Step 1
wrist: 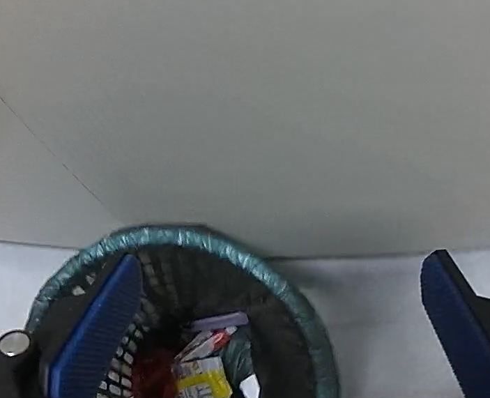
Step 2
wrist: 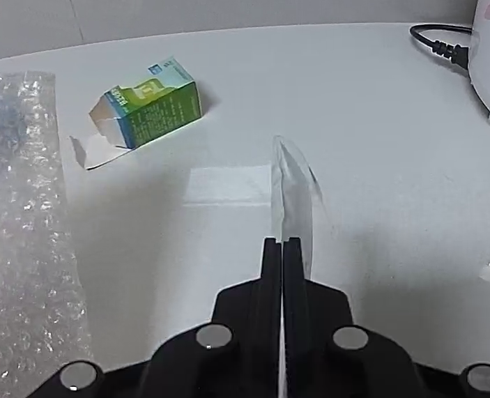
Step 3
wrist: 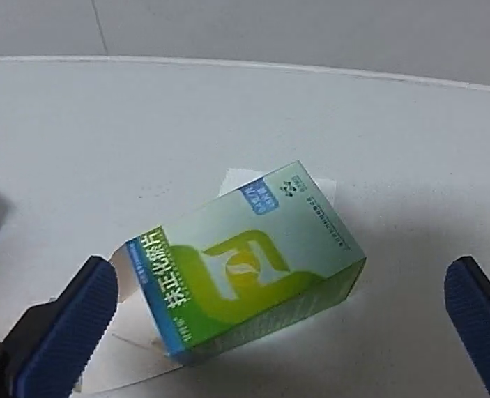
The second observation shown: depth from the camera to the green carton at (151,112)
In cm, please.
35.4 centimetres
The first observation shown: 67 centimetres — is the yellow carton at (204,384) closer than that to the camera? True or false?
True
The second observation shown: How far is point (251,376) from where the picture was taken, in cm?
7.9 centimetres
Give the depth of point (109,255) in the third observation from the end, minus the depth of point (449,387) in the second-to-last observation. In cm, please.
30.2 centimetres
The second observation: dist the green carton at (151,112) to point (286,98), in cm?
13.0 centimetres
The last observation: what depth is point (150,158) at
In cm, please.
24.1 centimetres
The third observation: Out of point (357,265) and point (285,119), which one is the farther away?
Point (285,119)
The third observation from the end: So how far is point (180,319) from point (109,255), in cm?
20.4 centimetres
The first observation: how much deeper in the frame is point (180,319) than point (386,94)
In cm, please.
34.2 centimetres
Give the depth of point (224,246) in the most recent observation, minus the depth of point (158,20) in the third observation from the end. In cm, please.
-2.2 centimetres
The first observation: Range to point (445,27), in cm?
15.4 centimetres
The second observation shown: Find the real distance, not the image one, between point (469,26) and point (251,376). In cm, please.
52.4 centimetres
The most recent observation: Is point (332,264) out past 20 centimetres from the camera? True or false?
False
